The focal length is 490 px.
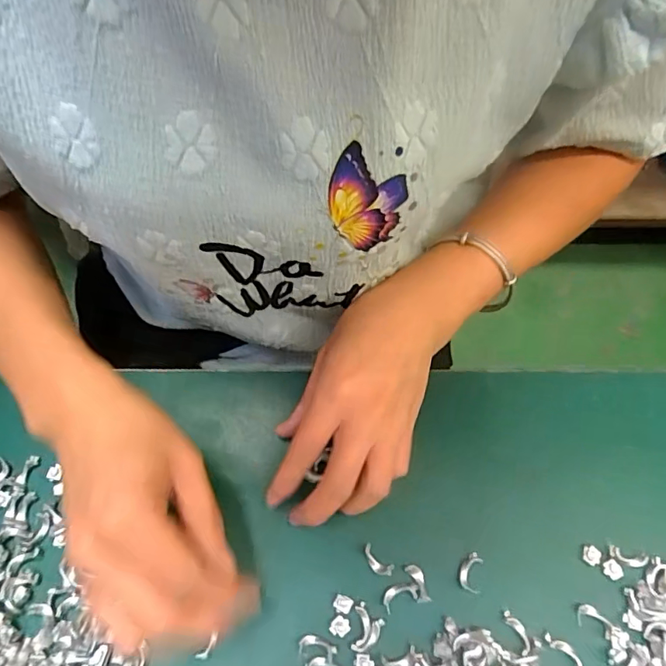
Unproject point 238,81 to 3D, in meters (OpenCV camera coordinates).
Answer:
(-0.036, -0.097, 0.191)

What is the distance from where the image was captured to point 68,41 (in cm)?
18.3

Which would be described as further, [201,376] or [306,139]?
[201,376]

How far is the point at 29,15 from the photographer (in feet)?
0.600

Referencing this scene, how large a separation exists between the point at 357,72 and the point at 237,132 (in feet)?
0.178

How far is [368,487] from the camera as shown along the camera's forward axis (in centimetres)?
25.6

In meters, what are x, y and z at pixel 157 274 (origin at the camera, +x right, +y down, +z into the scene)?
(-0.093, -0.031, 0.263)

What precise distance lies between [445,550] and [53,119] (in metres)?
0.282

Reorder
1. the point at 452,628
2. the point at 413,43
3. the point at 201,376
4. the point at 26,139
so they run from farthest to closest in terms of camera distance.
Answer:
the point at 201,376, the point at 452,628, the point at 26,139, the point at 413,43

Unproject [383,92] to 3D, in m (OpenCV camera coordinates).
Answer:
(0.020, -0.094, 0.194)

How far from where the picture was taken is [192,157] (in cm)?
20.9

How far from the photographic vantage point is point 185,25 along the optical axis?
180 mm

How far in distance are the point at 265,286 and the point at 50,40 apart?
0.146 meters

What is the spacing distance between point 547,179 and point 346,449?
21.3cm

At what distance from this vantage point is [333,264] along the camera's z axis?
10.00 inches

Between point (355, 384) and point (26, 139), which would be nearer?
point (26, 139)

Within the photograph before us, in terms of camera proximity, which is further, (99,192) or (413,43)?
(99,192)

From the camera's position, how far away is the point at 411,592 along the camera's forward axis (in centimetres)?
26.4

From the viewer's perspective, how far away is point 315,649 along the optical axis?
0.254m

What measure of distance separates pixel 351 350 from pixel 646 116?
22.5cm

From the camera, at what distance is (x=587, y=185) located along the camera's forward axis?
31.8 cm

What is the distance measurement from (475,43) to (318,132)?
0.228 feet

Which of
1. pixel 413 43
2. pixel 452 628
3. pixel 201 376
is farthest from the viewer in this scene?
pixel 201 376
